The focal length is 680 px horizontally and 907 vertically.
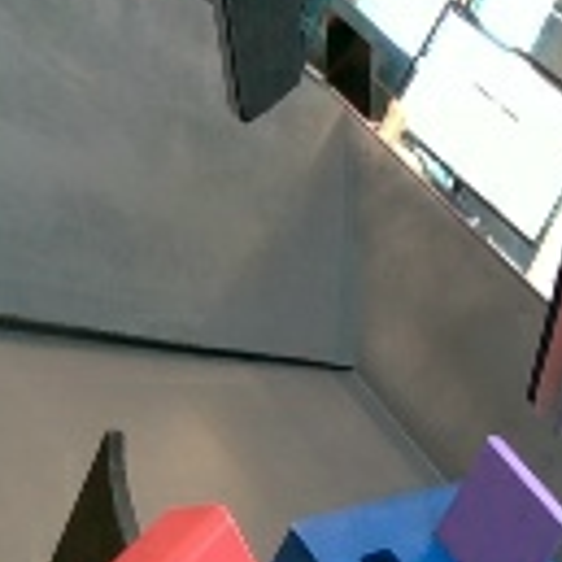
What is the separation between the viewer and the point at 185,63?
0.510m

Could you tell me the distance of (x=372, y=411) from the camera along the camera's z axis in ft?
1.946

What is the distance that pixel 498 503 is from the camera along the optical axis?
33.9 centimetres

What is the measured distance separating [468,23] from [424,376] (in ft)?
7.139

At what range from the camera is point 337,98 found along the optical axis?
68.6 centimetres

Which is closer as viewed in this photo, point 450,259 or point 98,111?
point 98,111

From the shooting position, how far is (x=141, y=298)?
1.442 feet

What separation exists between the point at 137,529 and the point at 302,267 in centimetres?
39.6

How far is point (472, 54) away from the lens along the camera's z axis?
2.518 meters

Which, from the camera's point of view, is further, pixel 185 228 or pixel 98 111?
pixel 185 228

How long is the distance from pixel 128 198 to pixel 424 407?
0.984 ft

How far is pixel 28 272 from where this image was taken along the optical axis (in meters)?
0.379

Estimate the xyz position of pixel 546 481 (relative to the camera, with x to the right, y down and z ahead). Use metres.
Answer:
(0.220, 0.125, 0.535)

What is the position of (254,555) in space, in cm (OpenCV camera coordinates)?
(-1.3, 10.7, 34.9)

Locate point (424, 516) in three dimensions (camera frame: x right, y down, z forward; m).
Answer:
(0.080, 0.099, 0.368)

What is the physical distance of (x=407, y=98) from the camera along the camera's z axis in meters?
2.612

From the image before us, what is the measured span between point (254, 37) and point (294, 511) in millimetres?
284

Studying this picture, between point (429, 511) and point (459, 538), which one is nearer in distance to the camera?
point (459, 538)

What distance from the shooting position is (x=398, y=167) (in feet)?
2.171

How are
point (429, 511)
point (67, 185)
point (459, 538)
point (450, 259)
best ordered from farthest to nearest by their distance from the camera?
point (450, 259) → point (67, 185) → point (429, 511) → point (459, 538)

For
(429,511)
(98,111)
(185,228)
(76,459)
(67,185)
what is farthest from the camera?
(185,228)

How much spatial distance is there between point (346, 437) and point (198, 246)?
0.158 metres

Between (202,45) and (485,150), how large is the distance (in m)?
2.073
